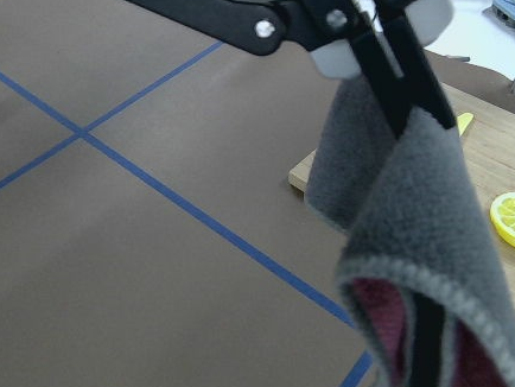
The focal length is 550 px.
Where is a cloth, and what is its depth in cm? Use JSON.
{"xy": [420, 280], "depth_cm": 12.6}
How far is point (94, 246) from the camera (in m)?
0.523
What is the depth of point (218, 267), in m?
0.502
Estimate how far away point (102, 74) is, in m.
0.730
